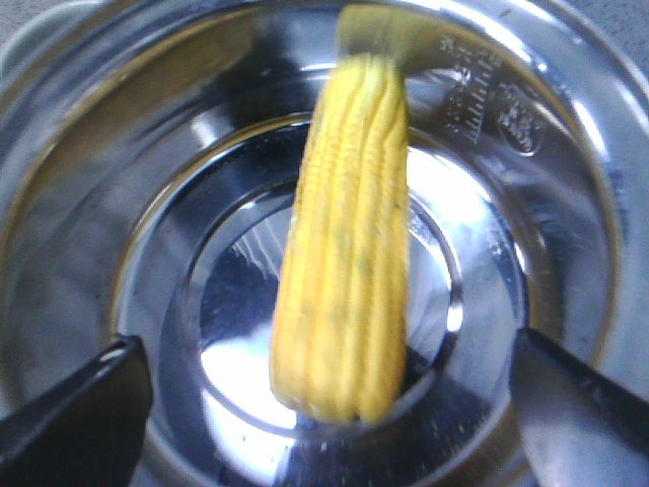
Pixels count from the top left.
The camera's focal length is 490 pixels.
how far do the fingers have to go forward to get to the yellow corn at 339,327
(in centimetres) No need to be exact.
Estimated 2 centimetres.
